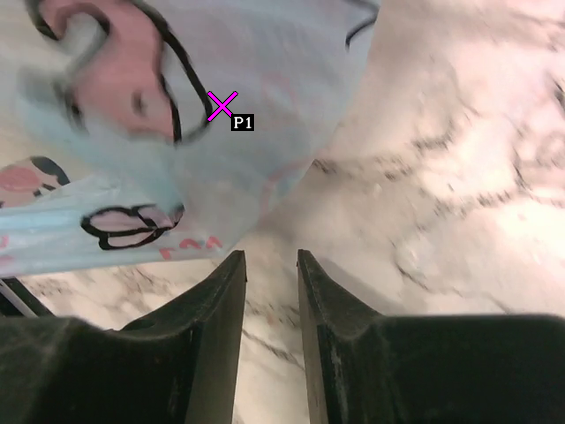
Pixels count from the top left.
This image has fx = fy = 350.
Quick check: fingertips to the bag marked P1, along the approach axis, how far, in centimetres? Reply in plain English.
Estimated 1.0 centimeters.
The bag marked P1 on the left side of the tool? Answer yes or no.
yes
